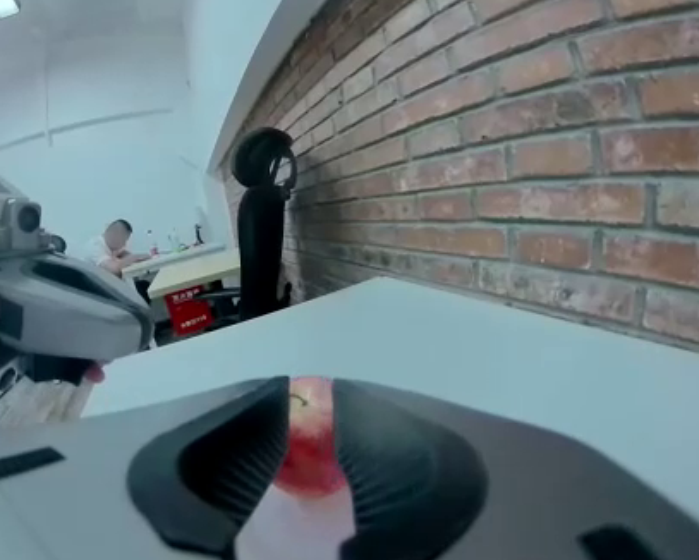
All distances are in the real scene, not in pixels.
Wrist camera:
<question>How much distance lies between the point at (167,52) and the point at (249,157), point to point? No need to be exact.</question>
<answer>101 inches</answer>
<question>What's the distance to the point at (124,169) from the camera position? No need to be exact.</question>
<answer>66 inches</answer>
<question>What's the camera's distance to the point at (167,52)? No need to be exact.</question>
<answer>63 inches</answer>
